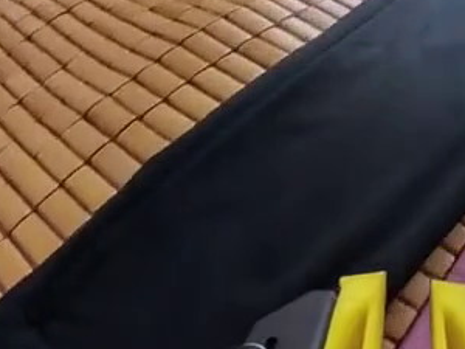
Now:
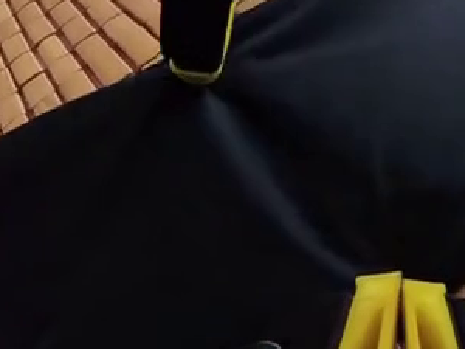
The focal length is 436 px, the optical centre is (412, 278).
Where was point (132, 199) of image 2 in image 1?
[53, 344]
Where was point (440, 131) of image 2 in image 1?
[313, 251]
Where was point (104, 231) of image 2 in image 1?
out of view
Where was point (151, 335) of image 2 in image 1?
out of view
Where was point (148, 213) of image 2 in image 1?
out of view
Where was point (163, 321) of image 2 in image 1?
out of view
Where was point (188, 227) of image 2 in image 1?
out of view
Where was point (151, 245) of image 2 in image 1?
out of view
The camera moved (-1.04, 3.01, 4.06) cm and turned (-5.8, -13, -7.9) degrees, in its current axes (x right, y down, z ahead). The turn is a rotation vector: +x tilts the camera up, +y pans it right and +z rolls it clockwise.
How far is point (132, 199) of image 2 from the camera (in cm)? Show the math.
In image 1: (53, 344)
Lens distortion: too large to triangulate
Estimated depth ~ 19.2 cm
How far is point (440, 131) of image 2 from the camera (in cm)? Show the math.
In image 1: (313, 251)
Lens distortion: too large to triangulate
Estimated depth ~ 21.8 cm
